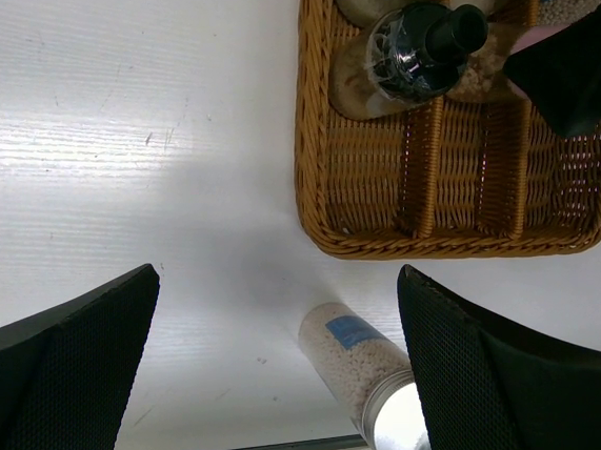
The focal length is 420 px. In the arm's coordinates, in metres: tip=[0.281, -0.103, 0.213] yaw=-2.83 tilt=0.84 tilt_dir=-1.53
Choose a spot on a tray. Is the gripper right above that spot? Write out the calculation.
Tray: at (449, 199)
Where the gripper would land: (215, 224)
Error right in the picture: about 0.218 m
Error up in the picture: about 0.020 m
Picture right, in the arm's axes = (cos(yaw), sin(yaw)) = (cos(-2.83), sin(-2.83)) = (-0.952, -0.307)
Picture up, in the arm's axes = (-sin(yaw), cos(yaw)) = (0.307, -0.952)
Move = error right * picture right + error up * picture up = 0.218 * (-0.952, -0.307) + 0.020 * (0.307, -0.952) = (-0.201, -0.086) m
Target = tip + move = (0.281, -0.103) + (-0.201, -0.086) = (0.080, -0.189) m
Length of the move = sqrt((-0.201)^2 + (-0.086)^2) = 0.219 m
Lined up (within 0.02 m)? 0.219 >= 0.02, so no
